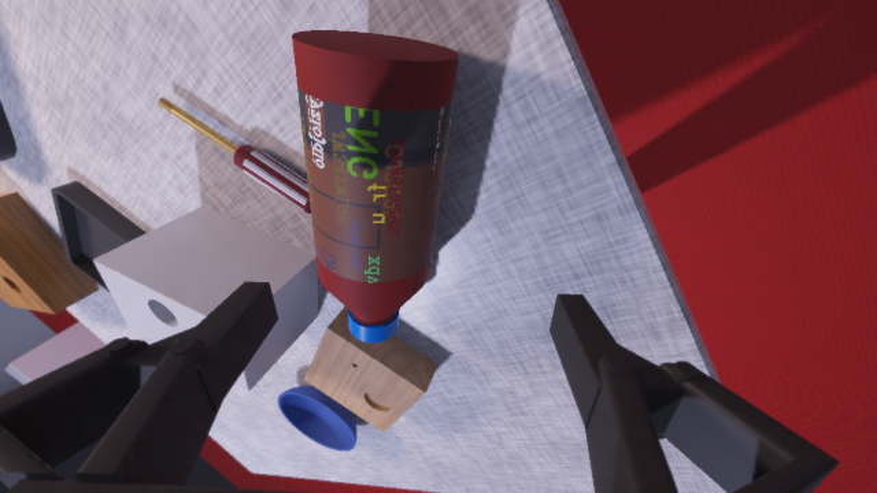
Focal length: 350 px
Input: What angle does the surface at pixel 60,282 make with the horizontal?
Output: 90 degrees
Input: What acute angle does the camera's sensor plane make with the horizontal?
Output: 39 degrees
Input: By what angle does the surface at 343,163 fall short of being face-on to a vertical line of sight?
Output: 4 degrees
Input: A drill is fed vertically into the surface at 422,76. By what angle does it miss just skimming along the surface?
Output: 33 degrees
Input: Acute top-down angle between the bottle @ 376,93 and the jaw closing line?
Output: 84 degrees
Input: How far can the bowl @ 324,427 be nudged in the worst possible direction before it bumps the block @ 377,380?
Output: 2.3 cm
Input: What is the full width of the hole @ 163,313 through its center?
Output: 2.2 cm
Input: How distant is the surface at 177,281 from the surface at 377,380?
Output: 14.3 cm
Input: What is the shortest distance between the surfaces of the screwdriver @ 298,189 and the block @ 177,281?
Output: 4.3 cm
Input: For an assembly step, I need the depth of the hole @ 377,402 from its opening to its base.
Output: 0.3 cm
